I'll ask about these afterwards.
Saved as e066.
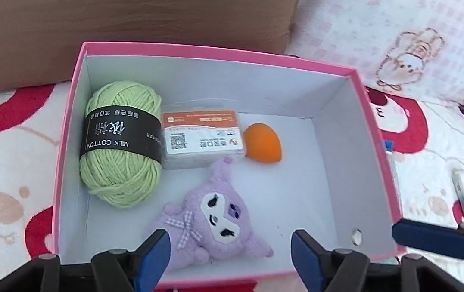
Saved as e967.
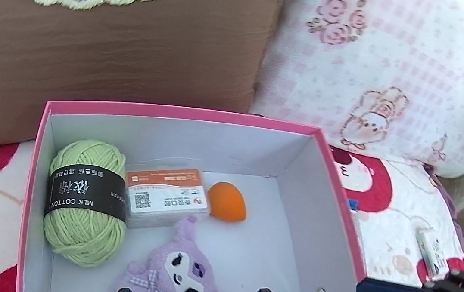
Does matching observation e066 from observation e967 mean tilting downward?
yes
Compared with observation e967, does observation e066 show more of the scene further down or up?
down
